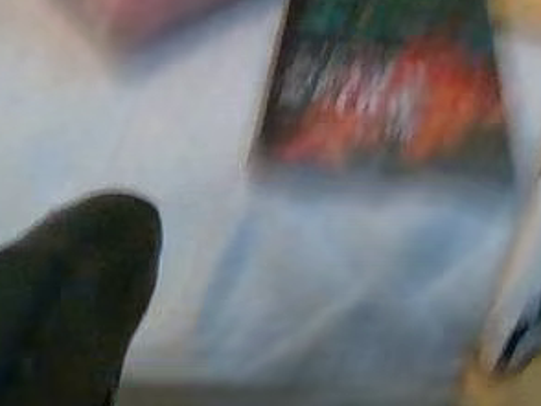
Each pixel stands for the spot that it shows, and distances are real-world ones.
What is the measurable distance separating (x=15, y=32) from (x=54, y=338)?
1.587ft

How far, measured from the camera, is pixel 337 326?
15.12 inches

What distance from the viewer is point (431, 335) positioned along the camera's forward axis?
14.94 inches

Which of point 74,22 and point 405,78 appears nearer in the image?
point 405,78

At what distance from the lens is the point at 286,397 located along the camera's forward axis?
0.403 meters

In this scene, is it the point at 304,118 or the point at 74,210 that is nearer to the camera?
the point at 74,210

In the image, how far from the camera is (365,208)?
1.259 feet

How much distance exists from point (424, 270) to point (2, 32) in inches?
12.89

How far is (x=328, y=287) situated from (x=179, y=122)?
0.429 ft

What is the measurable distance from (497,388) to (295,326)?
0.103 m

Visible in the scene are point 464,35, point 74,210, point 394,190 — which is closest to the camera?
point 74,210

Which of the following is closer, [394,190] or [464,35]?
[394,190]

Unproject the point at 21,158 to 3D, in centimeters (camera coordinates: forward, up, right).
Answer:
(42.8, 2.5, -13.7)

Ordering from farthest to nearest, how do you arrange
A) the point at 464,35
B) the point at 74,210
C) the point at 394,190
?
the point at 464,35
the point at 394,190
the point at 74,210

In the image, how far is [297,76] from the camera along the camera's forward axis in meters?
0.442

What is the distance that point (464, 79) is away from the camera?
43.1 cm

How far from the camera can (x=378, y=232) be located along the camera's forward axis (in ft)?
1.251

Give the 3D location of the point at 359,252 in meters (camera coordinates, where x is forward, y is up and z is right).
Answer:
(0.381, -0.025, 0.045)

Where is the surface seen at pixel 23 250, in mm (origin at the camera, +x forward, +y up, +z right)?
(82, -5, -26)

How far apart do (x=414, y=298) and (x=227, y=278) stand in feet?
0.311

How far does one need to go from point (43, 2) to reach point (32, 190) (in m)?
0.191

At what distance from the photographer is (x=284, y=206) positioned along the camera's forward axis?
0.389m

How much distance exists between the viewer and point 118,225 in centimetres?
9.6
